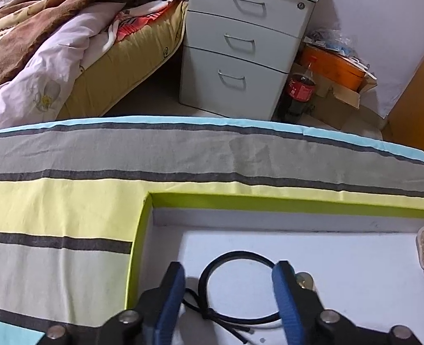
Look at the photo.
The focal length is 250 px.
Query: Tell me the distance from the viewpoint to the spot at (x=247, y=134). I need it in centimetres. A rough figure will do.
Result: 21cm
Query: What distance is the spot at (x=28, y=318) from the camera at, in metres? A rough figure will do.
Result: 0.10m
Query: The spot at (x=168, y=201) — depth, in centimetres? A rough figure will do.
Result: 13cm
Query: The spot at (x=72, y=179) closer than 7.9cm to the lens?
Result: No
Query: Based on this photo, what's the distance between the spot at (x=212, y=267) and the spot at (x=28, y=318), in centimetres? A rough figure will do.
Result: 12cm
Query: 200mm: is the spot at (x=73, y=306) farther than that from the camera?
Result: No
